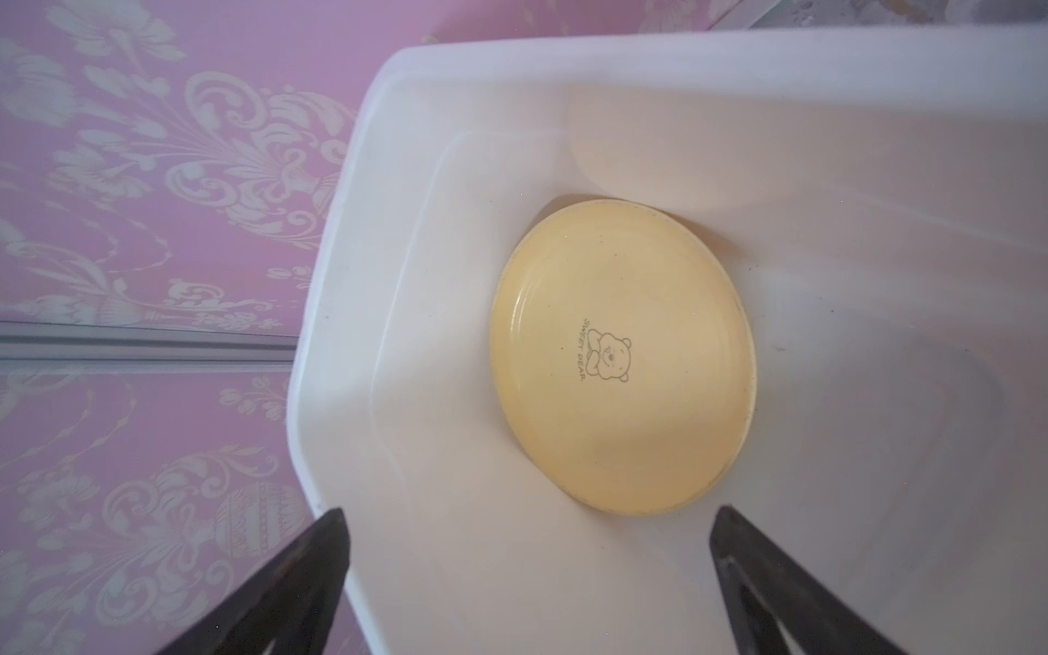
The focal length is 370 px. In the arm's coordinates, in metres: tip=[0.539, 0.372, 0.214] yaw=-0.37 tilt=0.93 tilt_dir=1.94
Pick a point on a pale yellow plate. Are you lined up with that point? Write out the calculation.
Pale yellow plate: pixel (624, 364)
Where the gripper would land, going straight down: (707, 450)
Error right in the image ≈ -0.049 m
Error up in the image ≈ 0.047 m
Image right, in the arm's axes = (cos(yaw), sin(yaw)) = (cos(-0.37), sin(-0.37)) = (0.932, -0.362)
Image up, in the arm's axes = (-sin(yaw), cos(yaw)) = (0.362, 0.932)
Move = error right × image right + error up × image up = -0.049 × (0.932, -0.362) + 0.047 × (0.362, 0.932) = (-0.029, 0.062) m
Target = tip + move = (0.539, 0.372) + (-0.029, 0.062) = (0.510, 0.434) m
Distance to move = √((-0.029)² + 0.062²) = 0.068 m
Lined up (within 0.02 m)? 0.068 ≥ 0.02, so no
